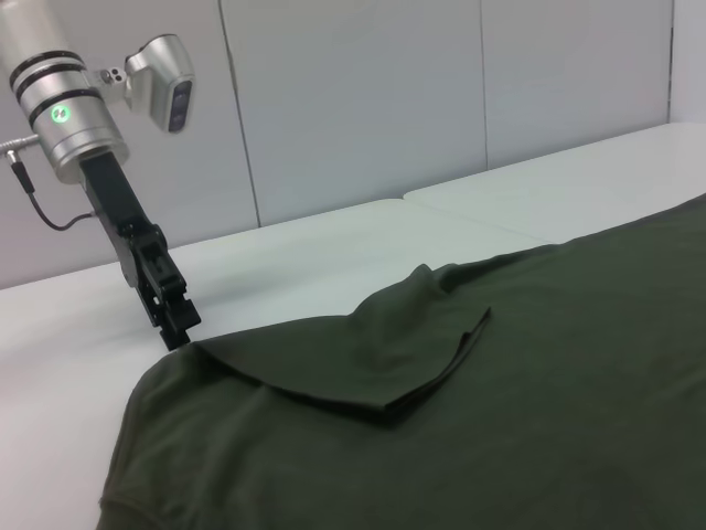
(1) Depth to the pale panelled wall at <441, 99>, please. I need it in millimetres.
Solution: About 1017mm.
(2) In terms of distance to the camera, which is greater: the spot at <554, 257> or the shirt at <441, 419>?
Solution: The farther one is the spot at <554, 257>.
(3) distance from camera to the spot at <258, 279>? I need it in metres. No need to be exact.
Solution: Maybe 0.72m.
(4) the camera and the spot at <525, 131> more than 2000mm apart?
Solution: No
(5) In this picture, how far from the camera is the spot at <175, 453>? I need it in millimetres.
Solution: 412mm or so.
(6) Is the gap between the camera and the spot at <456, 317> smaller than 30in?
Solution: Yes
